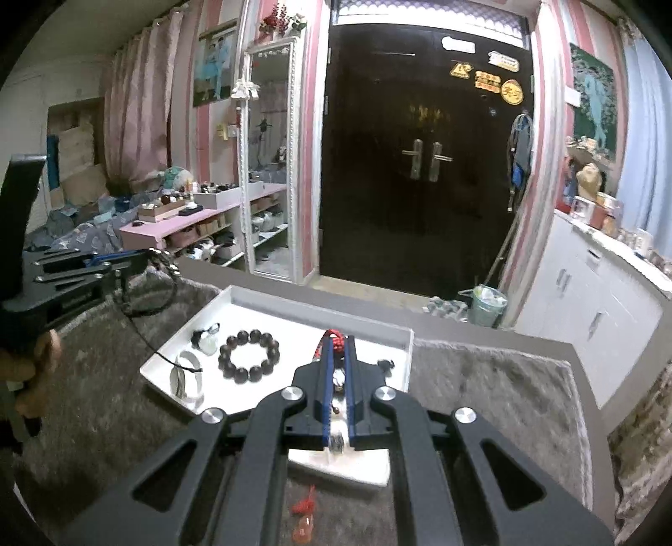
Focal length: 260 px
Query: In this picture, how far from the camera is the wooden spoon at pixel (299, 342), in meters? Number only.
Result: not in this picture
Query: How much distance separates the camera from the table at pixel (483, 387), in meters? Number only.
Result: 0.32
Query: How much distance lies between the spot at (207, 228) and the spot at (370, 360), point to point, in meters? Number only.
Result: 1.53
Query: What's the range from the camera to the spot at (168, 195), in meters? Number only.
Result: 1.32
